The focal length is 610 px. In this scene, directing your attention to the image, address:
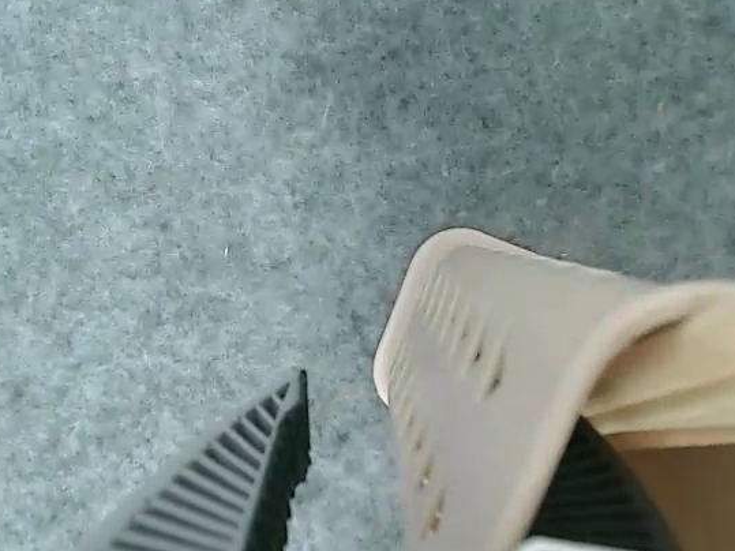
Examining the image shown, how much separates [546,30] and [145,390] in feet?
0.607

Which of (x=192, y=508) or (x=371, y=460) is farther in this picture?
(x=371, y=460)

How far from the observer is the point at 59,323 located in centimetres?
22.4

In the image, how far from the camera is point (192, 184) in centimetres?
21.4

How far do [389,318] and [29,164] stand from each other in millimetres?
136

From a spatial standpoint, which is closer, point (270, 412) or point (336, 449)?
point (270, 412)

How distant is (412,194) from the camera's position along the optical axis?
8.25 inches

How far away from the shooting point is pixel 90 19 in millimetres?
210

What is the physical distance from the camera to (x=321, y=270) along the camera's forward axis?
215 mm

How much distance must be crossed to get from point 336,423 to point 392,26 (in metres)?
0.138

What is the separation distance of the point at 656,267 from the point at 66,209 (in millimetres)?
203

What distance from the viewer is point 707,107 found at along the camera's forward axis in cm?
19.8

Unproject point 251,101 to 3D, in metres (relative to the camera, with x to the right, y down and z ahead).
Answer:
(-0.039, -0.058, 0.209)

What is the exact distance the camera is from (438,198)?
0.686 ft

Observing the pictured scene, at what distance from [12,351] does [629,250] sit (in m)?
0.221

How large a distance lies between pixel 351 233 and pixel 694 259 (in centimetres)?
11.5

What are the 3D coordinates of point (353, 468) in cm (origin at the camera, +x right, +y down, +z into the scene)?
(-0.5, 7.1, 22.4)

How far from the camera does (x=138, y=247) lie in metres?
0.218

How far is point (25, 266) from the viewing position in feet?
0.728

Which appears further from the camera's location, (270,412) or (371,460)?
(371,460)

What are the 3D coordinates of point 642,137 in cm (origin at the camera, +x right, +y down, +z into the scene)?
(8.9, -4.5, 20.1)
